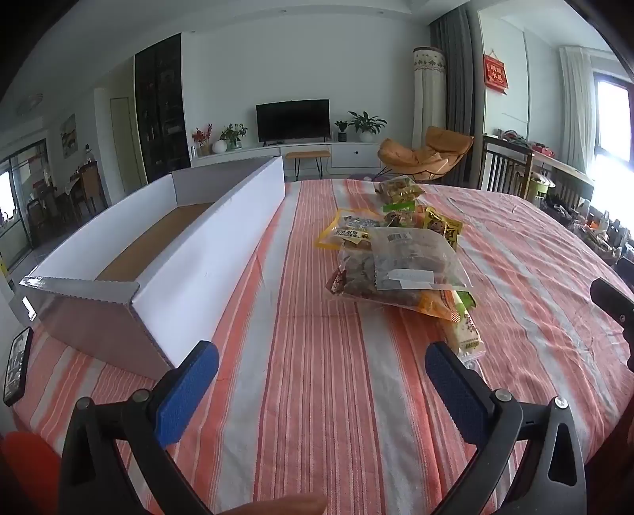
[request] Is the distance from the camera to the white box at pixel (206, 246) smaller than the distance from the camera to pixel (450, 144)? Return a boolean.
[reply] true
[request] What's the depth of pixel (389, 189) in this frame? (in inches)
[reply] 17.4 in
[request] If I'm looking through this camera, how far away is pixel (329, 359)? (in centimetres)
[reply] 19.8 cm
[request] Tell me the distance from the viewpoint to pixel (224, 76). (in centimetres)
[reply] 210.8 cm
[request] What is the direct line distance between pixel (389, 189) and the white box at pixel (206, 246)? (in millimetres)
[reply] 362 mm
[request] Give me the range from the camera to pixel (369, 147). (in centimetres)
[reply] 250.9 cm
